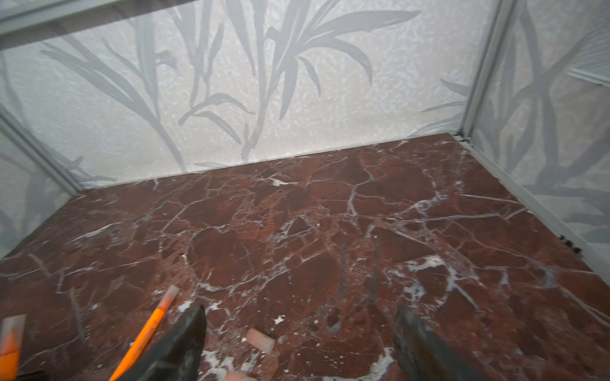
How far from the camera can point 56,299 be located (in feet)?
1.30

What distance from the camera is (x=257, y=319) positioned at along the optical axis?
0.996 ft

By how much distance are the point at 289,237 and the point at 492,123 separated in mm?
528

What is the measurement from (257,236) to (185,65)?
1.368 feet

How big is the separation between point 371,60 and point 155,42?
19.13 inches

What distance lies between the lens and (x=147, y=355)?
6.6cm

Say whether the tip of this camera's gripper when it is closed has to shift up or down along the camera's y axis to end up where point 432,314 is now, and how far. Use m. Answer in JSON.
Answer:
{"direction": "down", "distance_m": 0.093}

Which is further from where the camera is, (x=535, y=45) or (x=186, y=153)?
(x=186, y=153)

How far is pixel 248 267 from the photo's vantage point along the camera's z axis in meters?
0.37

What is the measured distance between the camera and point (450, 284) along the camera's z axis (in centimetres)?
28.9

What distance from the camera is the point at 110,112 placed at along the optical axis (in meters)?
0.58

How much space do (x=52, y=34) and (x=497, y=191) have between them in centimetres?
95.8

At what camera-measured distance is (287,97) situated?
1.785 feet

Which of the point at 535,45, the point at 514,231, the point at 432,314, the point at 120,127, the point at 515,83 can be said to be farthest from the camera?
the point at 120,127

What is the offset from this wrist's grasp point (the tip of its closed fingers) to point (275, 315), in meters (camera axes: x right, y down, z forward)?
(-0.028, 0.112, 0.208)

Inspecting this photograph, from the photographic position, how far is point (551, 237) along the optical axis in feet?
1.01

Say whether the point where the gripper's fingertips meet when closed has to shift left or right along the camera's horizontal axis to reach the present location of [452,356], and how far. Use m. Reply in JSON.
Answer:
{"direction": "right", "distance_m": 0.047}

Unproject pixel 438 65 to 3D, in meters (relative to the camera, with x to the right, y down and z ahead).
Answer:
(0.325, -0.273, 0.491)

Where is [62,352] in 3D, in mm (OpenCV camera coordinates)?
(-353, 226, 321)

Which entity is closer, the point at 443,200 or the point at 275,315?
the point at 275,315

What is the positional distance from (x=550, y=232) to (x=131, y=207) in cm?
85.0

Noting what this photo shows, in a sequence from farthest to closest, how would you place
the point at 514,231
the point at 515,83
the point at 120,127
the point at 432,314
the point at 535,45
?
the point at 120,127, the point at 515,83, the point at 535,45, the point at 514,231, the point at 432,314

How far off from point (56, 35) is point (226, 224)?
1.790 feet

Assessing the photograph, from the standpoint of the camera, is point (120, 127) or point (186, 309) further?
point (120, 127)

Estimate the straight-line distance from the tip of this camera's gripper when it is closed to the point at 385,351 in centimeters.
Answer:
22.6

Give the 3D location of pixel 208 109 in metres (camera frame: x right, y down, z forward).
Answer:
(-0.232, -0.206, 0.566)

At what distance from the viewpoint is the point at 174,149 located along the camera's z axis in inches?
25.14
